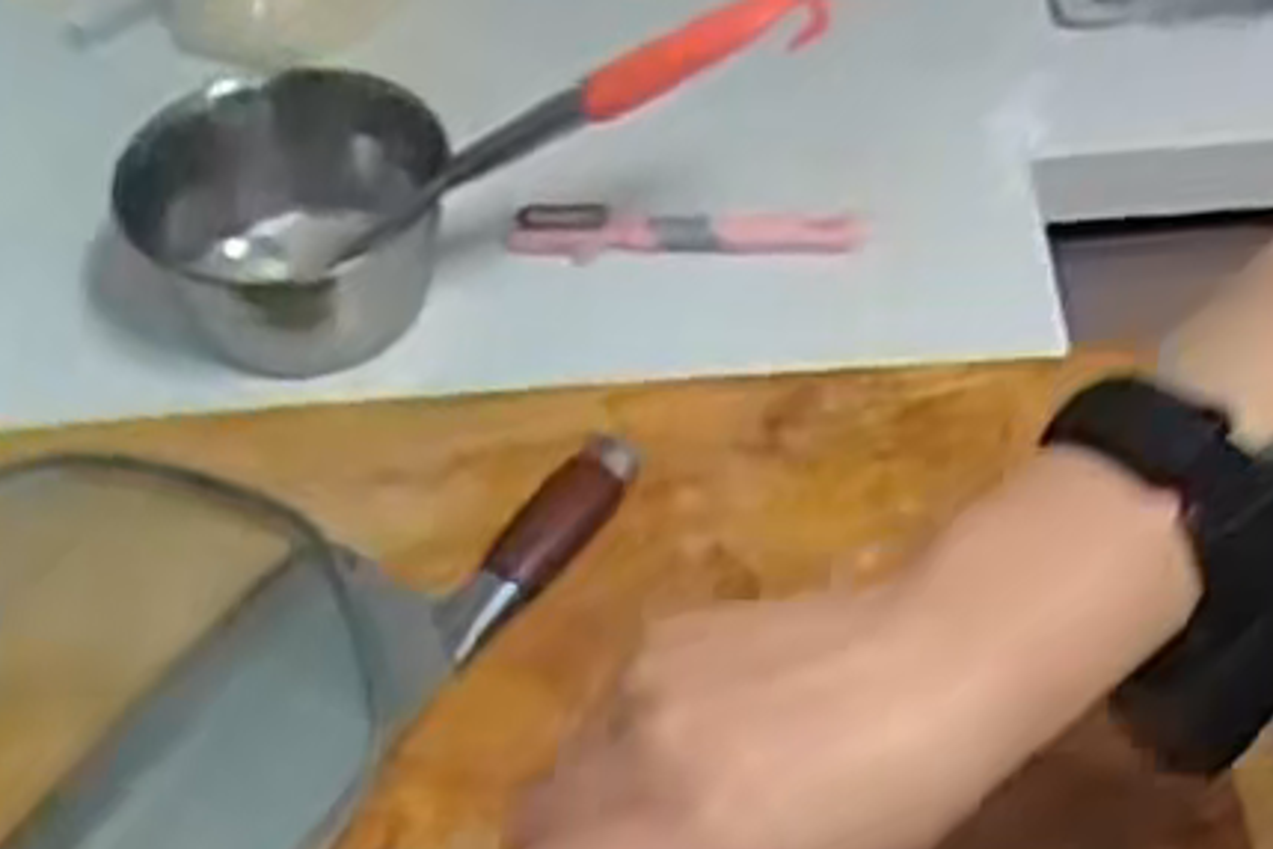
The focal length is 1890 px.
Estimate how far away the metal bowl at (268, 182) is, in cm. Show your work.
Edge pixels: (112, 217), (438, 217)
Actual size ≈ 15.4 cm
Size in the image = 438 - 112 = 326 px
Distance = focal length * actual size / size in the image = 1890 * 15.4 / 326 = 89.3 cm
